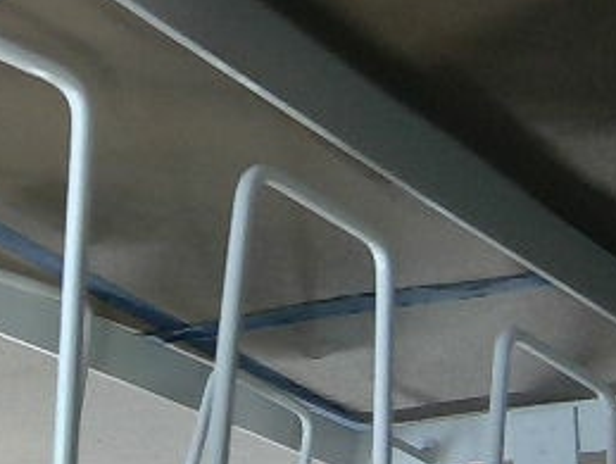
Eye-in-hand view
The range from the camera to point column 124, row 396 is 355 millimetres.
Between point column 474, row 305 and point column 448, row 165, the one that comes first in depth is point column 448, row 165.
Seen from the camera, point column 505, row 143 lies at a depth of 199 millimetres.
The camera is separated from point column 286, row 120 by 195 millimetres.
The distance separating point column 448, row 165 and point column 505, row 143 is roughly 12 millimetres.
Point column 82, row 322 appears at a camera distance of 158 millimetres.
Measured from the camera, point column 581, row 448 is 324 millimetres away.
